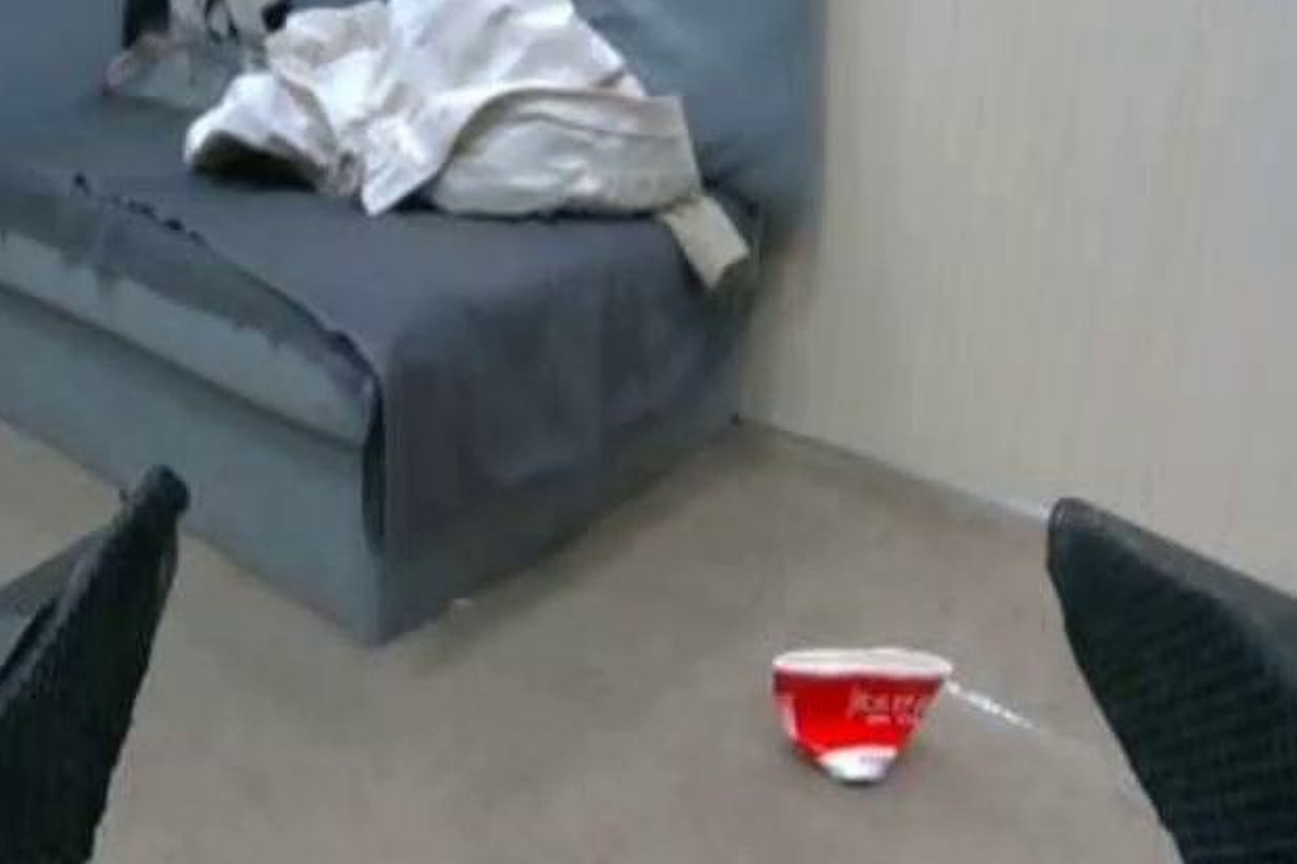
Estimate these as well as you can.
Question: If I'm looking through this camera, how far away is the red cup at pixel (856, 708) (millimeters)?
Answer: About 910 millimeters

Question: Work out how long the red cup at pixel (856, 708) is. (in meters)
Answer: About 0.129 meters

